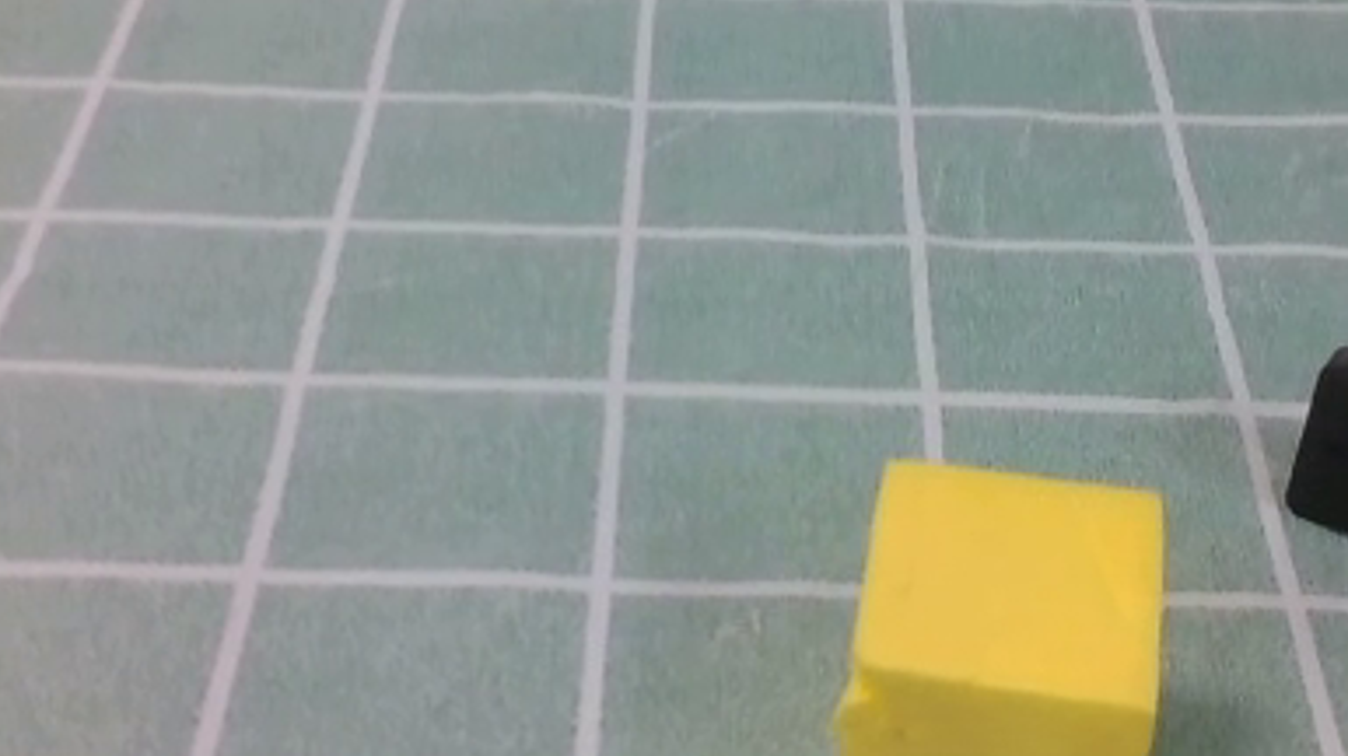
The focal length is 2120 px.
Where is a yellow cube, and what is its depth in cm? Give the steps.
Position in the image: (999, 712)
Edge pixels: (854, 644), (1158, 698)
Span in pixels = √((1158 - 854)² + (698 - 644)²) = 309 px
Real span ≈ 3.4 cm
Depth = focal length · real span / span in pixels = 2120 · 3.4 / 309 = 23.3 cm
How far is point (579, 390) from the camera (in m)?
0.325
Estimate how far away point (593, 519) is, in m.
0.304
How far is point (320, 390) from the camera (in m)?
0.323
